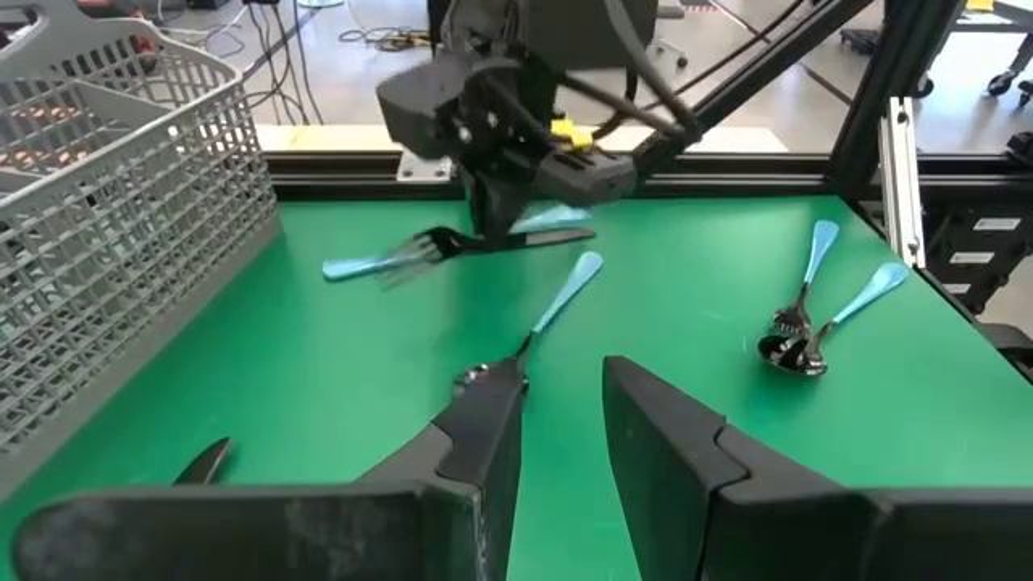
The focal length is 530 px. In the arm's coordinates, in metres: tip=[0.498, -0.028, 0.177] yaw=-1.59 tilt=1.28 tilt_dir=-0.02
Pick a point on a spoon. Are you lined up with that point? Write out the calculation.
Spoon: at (791, 354)
Where the gripper would land if lowered straight down: below the image
Error right in the image ≈ 0.164 m
Error up in the image ≈ 0.170 m
Image right, in the arm's axes = (cos(yaw), sin(yaw)) = (cos(-1.59), sin(-1.59)) = (-0.019, -1.000)
Image up, in the arm's axes = (-sin(yaw), cos(yaw)) = (1.000, -0.019)
Move = error right × image right + error up × image up = 0.164 × (-0.019, -1.000) + 0.170 × (1.000, -0.019) = (0.167, -0.167) m
Goal = tip + move = (0.498, -0.028) + (0.167, -0.167) = (0.665, -0.195) m
Length of the move = √(0.167² + (-0.167)²) = 0.236 m
Lined up (within 0.02 m)? 0.236 ≥ 0.02, so no
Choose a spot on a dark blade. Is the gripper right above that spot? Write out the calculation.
Dark blade: at (202, 468)
Where the gripper would land if lowered straight down: below the image
Error right in the image ≈ -0.180 m
Error up in the image ≈ 0.090 m
Image right, in the arm's axes = (cos(yaw), sin(yaw)) = (cos(-1.59), sin(-1.59)) = (-0.019, -1.000)
Image up, in the arm's axes = (-sin(yaw), cos(yaw)) = (1.000, -0.019)
Move = error right × image right + error up × image up = -0.180 × (-0.019, -1.000) + 0.090 × (1.000, -0.019) = (0.093, 0.178) m
Goal = tip + move = (0.498, -0.028) + (0.093, 0.178) = (0.591, 0.150) m
Length of the move = √(0.093² + 0.178²) = 0.201 m
Lined up (within 0.02 m)? 0.201 ≥ 0.02, so no
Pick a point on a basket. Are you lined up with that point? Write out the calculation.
Basket: at (138, 204)
Where the gripper would land if lowered straight down: below the image
Error right in the image ≈ -0.243 m
Error up in the image ≈ 0.208 m
Image right, in the arm's axes = (cos(yaw), sin(yaw)) = (cos(-1.59), sin(-1.59)) = (-0.019, -1.000)
Image up, in the arm's axes = (-sin(yaw), cos(yaw)) = (1.000, -0.019)
Move = error right × image right + error up × image up = -0.243 × (-0.019, -1.000) + 0.208 × (1.000, -0.019) = (0.213, 0.239) m
Goal = tip + move = (0.498, -0.028) + (0.213, 0.239) = (0.711, 0.211) m
Length of the move = √(0.213² + 0.239²) = 0.320 m
Lined up (within 0.02 m)? 0.320 ≥ 0.02, so no
